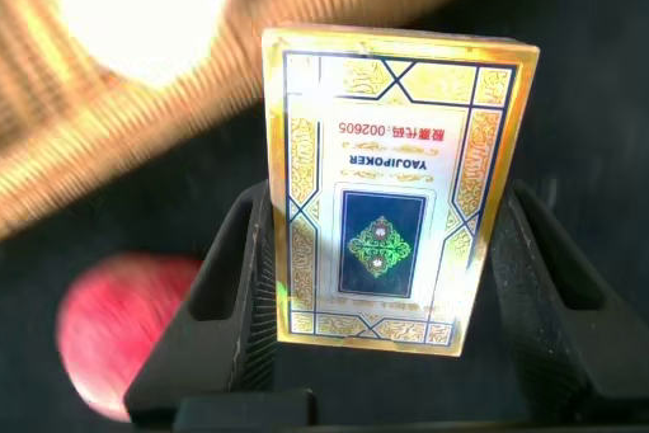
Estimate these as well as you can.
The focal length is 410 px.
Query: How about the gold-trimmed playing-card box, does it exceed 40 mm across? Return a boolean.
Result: True
